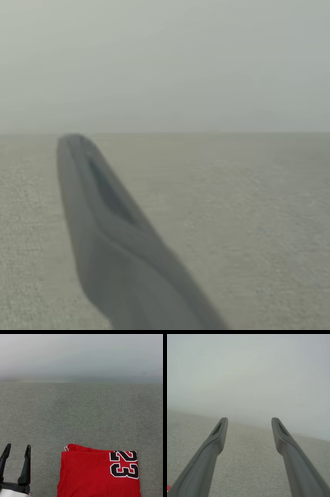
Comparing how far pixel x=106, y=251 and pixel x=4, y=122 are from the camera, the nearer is pixel x=106, y=251.
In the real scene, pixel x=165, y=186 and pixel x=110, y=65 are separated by 12.1 inches, point to point.
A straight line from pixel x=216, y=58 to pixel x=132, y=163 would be 13.2 inches long.
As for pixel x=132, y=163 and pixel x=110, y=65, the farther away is pixel x=110, y=65.
